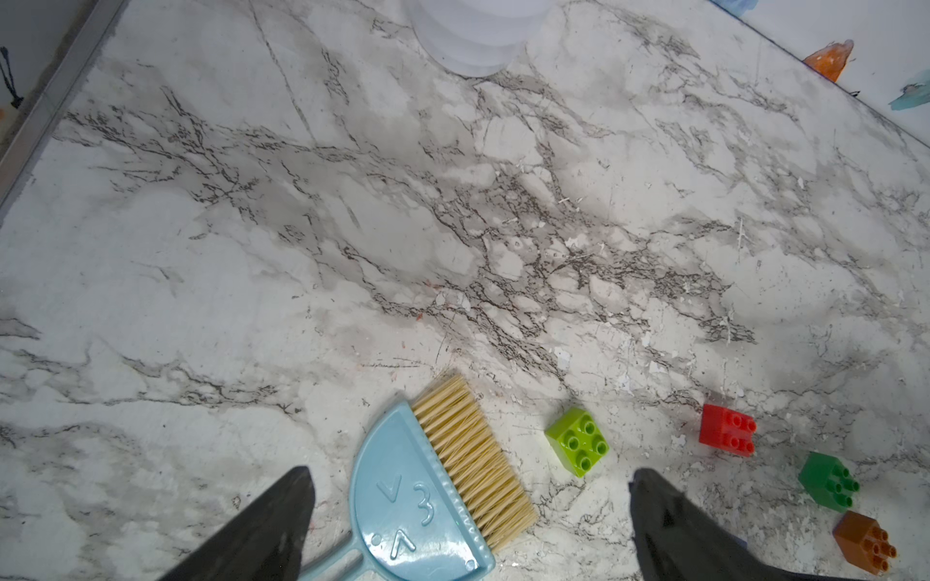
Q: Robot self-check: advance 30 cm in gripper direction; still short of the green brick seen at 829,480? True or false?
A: False.
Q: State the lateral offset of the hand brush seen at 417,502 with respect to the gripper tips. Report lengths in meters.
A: Left: 0.034 m.
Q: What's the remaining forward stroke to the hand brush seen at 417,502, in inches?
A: 2.8 in.
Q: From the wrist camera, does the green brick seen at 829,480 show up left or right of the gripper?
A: Right.
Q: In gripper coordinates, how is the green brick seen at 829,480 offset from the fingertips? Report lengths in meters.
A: Right: 0.320 m, then down: 0.178 m, then forward: 0.126 m.
